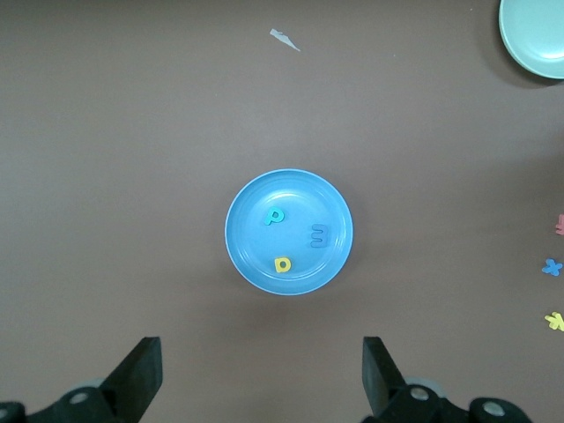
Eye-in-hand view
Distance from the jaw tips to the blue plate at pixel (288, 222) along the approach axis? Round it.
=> 39 cm
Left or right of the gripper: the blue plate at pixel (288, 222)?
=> right
